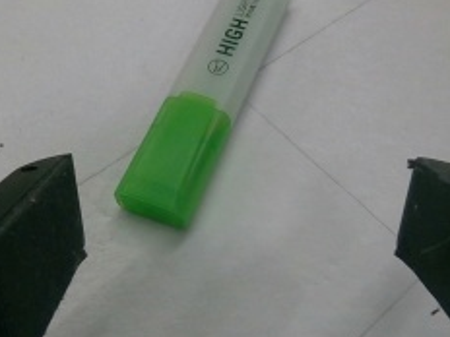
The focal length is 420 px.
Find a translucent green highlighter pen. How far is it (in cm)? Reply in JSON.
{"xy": [163, 184], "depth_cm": 12.5}
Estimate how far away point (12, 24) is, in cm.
17.1
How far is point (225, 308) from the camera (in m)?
0.121
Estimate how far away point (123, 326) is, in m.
0.118
